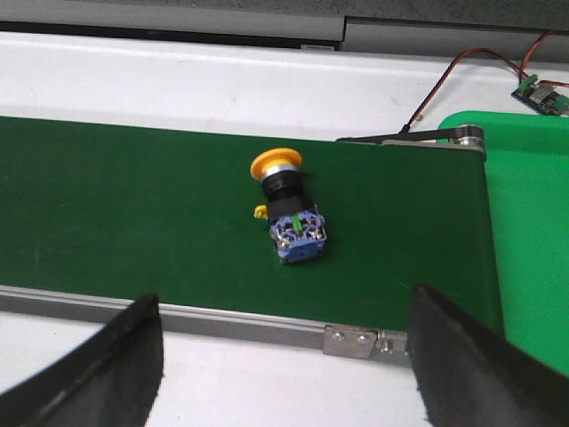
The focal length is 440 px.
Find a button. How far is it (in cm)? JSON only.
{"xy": [290, 212], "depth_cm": 28.6}
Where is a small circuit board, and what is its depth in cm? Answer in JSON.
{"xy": [540, 96], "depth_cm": 44.2}
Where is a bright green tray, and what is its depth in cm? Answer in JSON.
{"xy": [524, 240], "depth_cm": 37.0}
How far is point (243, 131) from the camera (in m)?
0.445
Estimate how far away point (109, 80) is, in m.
0.486
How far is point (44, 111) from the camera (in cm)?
46.8
